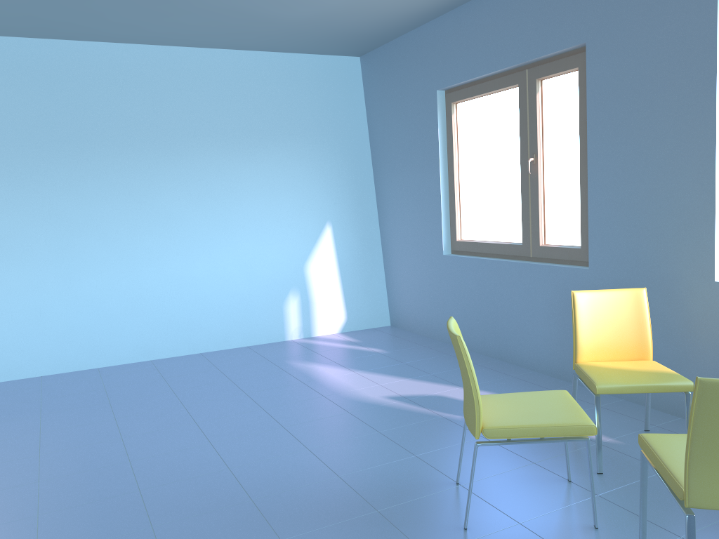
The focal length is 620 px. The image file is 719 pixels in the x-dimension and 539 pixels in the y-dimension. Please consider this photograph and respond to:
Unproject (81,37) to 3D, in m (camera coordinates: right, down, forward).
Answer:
(-2.09, -1.74, 4.67)

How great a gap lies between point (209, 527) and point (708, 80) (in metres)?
2.87

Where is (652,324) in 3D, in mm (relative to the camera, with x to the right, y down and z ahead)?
(1524, 287, 3238)

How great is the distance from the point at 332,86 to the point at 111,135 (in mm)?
1976

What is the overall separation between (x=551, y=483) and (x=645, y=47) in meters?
2.17

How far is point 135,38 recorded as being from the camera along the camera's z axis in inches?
189

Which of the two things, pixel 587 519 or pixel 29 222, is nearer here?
pixel 587 519

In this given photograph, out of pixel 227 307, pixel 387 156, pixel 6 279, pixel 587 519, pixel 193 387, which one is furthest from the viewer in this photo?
pixel 387 156

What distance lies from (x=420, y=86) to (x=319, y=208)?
1373 mm

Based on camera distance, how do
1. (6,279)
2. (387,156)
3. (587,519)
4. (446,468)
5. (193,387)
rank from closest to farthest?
(587,519), (446,468), (193,387), (6,279), (387,156)

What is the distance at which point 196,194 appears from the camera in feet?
16.6

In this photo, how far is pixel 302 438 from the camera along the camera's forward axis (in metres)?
3.15

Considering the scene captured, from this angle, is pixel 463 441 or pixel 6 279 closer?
pixel 463 441

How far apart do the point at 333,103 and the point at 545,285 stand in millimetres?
2764

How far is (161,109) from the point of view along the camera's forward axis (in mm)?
4992

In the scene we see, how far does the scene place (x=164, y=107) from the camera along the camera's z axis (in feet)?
16.4

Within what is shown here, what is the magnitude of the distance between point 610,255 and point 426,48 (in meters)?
2.31

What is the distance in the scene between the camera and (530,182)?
13.2 feet

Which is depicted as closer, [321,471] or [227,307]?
[321,471]

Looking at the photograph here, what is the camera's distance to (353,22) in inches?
184

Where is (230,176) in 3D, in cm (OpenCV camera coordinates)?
(-108, -78, 521)

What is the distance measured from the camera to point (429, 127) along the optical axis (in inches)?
193

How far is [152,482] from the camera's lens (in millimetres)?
2730
